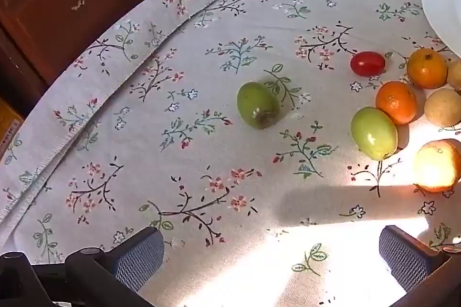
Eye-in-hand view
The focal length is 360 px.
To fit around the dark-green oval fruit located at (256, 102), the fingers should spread 34 mm.
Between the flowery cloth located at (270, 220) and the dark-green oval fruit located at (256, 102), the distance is 80 mm.
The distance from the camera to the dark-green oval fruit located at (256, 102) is 242 mm.
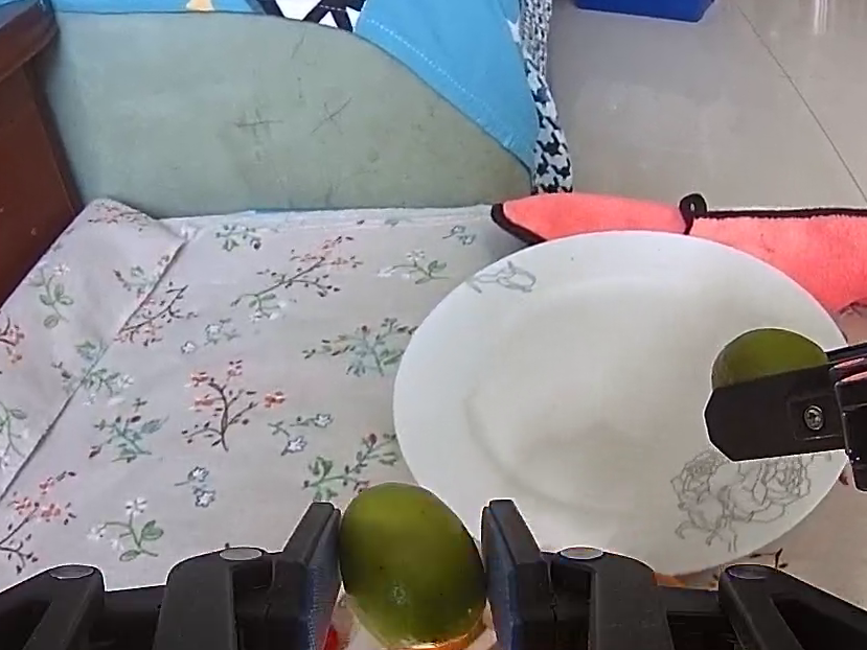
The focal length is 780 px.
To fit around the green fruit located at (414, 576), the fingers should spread 25 mm.
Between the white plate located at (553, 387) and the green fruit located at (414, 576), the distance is 223 mm.
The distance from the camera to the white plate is 347 mm.
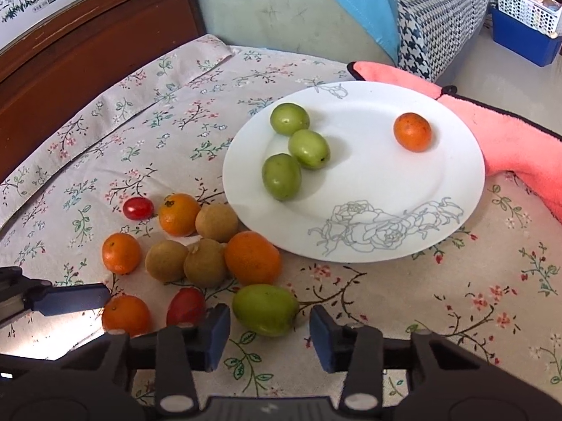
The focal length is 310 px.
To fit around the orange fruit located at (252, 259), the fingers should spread 35 mm.
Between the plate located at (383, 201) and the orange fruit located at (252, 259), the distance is 99 mm.
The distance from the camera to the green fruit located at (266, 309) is 158 mm.
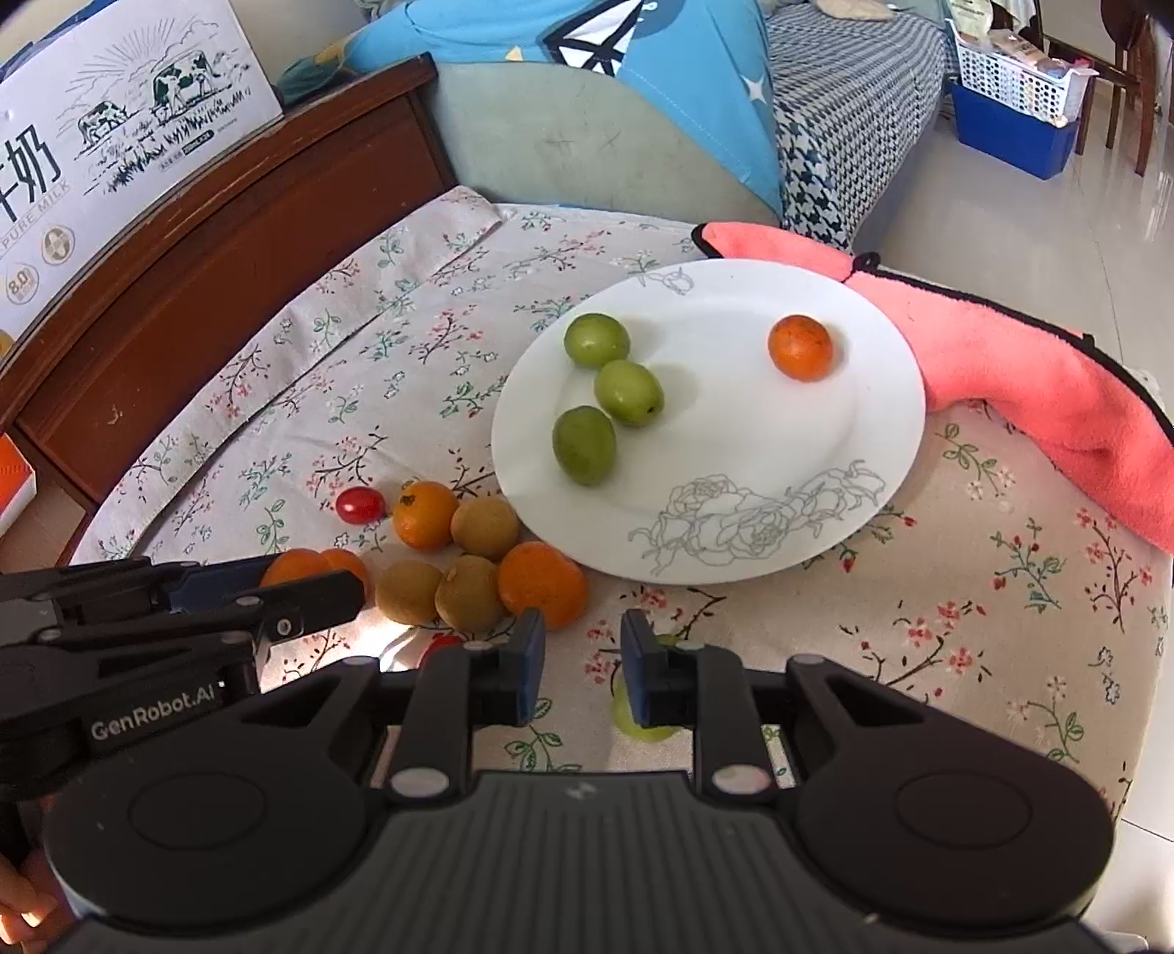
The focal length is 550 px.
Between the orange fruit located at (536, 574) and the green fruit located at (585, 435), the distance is 66 mm.
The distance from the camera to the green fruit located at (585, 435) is 228 mm.
